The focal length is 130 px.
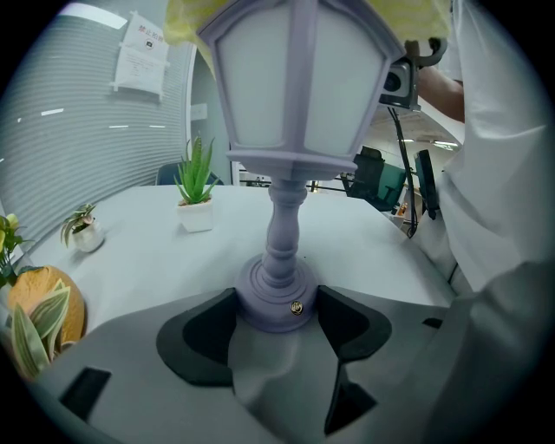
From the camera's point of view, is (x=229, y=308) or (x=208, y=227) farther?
(x=208, y=227)

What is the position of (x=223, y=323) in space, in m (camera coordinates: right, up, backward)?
(-0.033, -0.060, -0.063)

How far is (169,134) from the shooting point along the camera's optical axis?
0.600 meters

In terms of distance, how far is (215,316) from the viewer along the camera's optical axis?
0.057 meters

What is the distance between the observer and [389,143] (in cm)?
207.2

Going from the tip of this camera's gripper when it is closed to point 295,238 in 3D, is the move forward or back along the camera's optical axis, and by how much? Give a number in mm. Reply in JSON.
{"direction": "back", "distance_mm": 25}

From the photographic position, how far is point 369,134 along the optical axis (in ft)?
7.548

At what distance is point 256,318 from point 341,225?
0.211 meters

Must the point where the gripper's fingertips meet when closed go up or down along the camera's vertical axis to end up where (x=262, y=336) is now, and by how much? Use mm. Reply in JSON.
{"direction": "down", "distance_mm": 30}

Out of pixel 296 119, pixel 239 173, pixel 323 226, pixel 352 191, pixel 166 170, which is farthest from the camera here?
pixel 239 173

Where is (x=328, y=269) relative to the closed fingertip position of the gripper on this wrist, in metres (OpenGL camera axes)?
(0.050, 0.000, -0.030)

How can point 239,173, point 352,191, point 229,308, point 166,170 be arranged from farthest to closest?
point 239,173 > point 352,191 > point 166,170 > point 229,308

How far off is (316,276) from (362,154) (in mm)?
2186

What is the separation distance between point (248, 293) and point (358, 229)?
223 mm

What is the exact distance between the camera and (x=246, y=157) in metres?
0.039

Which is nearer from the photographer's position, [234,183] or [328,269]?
[328,269]

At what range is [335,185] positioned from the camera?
223.6cm

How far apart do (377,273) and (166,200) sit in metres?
0.465

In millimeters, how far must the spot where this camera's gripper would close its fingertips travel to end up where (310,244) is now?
80

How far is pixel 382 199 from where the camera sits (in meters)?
1.730

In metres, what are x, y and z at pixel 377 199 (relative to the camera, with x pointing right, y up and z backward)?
(1.520, 0.366, -1.693)

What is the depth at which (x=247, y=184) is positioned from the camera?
210.6cm

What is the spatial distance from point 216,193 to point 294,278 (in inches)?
12.94

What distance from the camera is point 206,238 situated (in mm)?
171

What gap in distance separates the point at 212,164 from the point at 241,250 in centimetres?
192.6

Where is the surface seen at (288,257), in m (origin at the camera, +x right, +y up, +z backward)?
(0.007, -0.025, -0.093)
